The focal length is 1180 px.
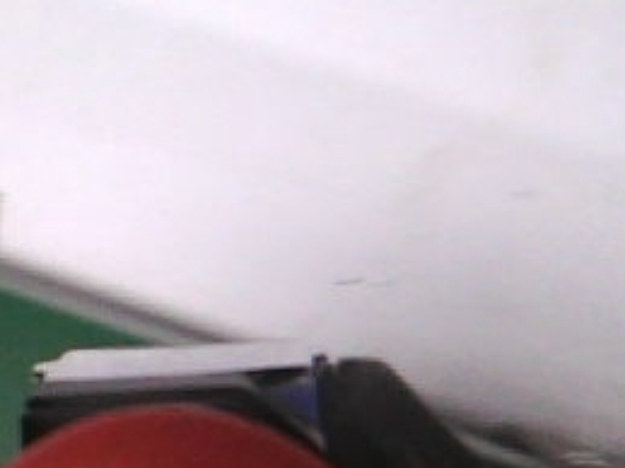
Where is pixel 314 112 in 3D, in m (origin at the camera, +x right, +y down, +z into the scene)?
(0.001, -0.031, 0.303)

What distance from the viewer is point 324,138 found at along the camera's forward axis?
0.303 m

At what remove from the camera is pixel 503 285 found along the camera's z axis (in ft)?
0.984

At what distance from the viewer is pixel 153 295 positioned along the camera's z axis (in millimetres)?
298

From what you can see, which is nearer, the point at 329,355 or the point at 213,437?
the point at 213,437

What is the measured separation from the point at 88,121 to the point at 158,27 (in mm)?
31

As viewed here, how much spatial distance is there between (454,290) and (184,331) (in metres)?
0.067

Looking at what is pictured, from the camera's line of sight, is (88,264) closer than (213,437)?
No

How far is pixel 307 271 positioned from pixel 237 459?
8.32 inches

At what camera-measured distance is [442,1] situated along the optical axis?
1.001 ft

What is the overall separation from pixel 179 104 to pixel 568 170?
9.8 cm

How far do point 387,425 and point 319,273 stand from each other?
199 millimetres

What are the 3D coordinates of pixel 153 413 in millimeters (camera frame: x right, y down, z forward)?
(-12, 14, 91)

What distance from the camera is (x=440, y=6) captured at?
0.305 m

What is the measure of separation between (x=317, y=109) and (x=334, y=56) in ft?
0.047

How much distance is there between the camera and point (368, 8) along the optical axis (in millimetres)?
305

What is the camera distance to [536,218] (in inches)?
11.87

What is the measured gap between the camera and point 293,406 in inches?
6.15

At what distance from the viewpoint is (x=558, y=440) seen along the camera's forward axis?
297 millimetres

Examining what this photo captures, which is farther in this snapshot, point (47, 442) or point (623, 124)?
point (623, 124)

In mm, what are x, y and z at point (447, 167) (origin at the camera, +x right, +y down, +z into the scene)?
(34, -17, 303)
